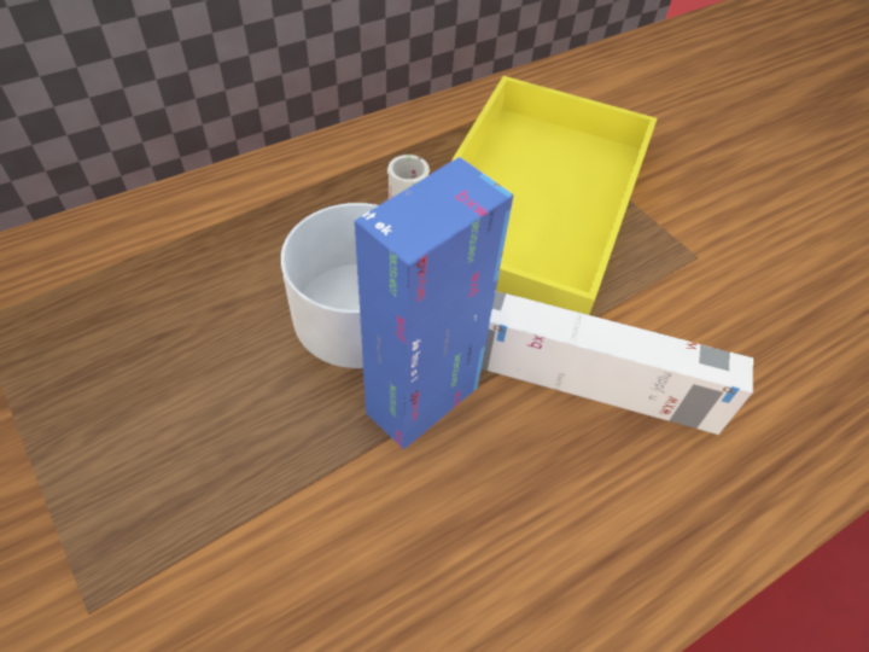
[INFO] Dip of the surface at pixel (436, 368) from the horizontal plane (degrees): 90°
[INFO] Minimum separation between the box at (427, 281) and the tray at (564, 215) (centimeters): 7.7 centimeters
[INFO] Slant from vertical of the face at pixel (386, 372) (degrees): 0°
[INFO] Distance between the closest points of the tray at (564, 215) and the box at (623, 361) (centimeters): 3.6 centimeters
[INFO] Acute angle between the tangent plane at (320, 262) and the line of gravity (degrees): 1°
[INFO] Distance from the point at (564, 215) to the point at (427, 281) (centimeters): 34.1 centimeters
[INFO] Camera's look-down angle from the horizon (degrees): 53°
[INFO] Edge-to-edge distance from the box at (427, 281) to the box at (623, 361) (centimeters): 1.0 centimeters
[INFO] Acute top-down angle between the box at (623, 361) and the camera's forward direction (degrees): 77°
